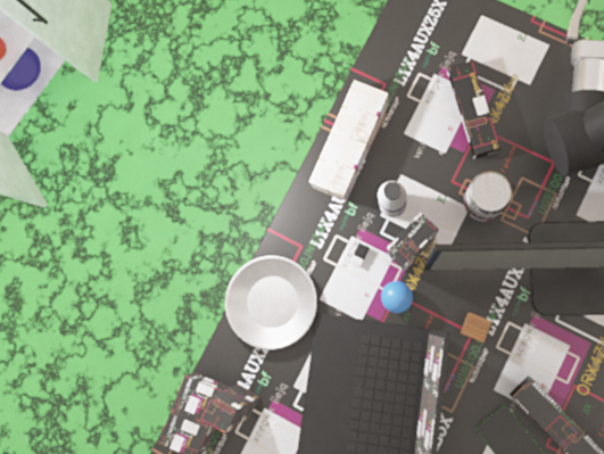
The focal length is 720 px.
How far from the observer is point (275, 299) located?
134.6 centimetres

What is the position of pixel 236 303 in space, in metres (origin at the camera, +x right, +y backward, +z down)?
(-0.122, -1.344, 0.141)

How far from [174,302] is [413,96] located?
1.08 meters

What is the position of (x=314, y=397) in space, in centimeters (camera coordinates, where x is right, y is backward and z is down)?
(2.3, -130.6, 30.8)

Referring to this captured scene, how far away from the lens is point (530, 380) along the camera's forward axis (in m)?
1.23

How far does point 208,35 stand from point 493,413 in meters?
1.48

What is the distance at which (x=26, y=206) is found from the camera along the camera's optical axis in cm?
223.7

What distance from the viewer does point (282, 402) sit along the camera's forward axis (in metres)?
1.32

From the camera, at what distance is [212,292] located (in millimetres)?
2127

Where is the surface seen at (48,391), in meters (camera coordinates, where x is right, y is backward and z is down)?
(-0.740, -2.156, 0.481)

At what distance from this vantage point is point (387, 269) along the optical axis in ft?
4.36

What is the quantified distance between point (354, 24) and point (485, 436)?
135.5 cm

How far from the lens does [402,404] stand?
50.56 inches

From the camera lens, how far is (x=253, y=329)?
1339mm

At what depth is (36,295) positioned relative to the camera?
7.210 feet

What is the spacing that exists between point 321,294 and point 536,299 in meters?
0.39
